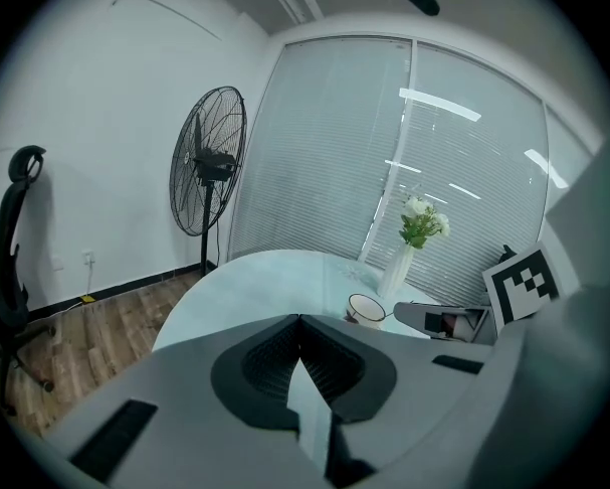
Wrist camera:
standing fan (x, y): (210, 164)
